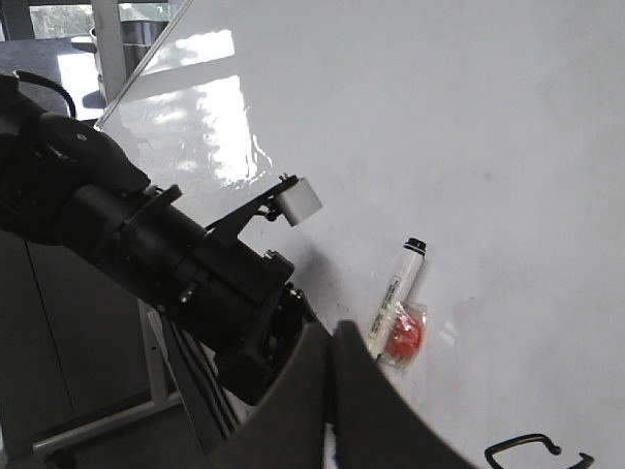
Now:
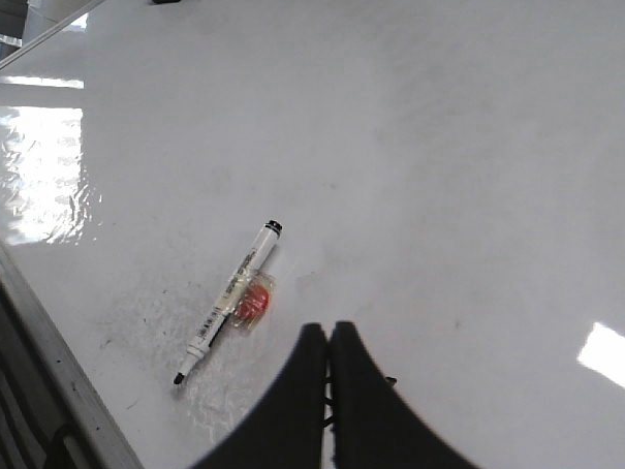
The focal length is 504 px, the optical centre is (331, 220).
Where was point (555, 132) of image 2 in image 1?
out of view
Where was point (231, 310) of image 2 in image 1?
[381, 351]
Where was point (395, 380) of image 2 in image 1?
[592, 460]
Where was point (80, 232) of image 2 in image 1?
hidden
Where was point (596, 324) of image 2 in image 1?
out of view
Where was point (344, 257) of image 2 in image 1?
[510, 278]
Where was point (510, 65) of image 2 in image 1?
out of view
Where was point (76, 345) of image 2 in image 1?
hidden
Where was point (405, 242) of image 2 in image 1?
[594, 257]
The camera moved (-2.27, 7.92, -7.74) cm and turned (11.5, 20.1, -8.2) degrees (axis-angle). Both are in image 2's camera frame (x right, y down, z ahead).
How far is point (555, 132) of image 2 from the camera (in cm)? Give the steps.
Match in image 1: out of view, so can't triangulate
Estimated depth ≈ 40.9 cm
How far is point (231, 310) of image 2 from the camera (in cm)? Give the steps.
Match in image 1: (381, 351)
Lens distortion: small
Without the rotation = (381, 351) rotated by (-11.5, -20.1, 8.2) degrees = (168, 467)
Shift in y = 467 − 310 = 157 px
Pixels from centre = 467 − 220 = 247 px
Depth = (focal length × move down − pixels from centre × move ahead) / shift = (504 × 7.92 − 247 × (-7.74)) / 157 = (3991.68 − (-1911.78)) / 157 = 5903.46 / 157 = 37.6 cm
